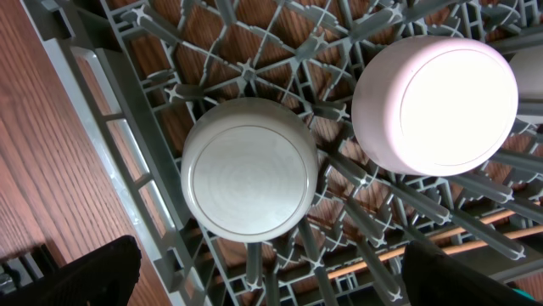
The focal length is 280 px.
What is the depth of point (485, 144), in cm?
20.0
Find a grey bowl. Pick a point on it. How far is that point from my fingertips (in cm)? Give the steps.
Where the fingertips would meet: pixel (269, 251), depth ≈ 9.5 cm
Grey bowl: pixel (248, 169), depth ≈ 19.3 cm
Ahead = object depth - fingertip depth = 19.3 - 9.5 = 9.8 cm
Right of the fingertips ≈ -1.6 cm
Down from the fingertips ≈ -2.3 cm
Straight-line distance = √(ahead² + right² + down²) = √(9.8² + (-1.6)² + (-2.3)²) = 10.2 cm
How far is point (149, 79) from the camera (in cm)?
25.3
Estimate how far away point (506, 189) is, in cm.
22.2
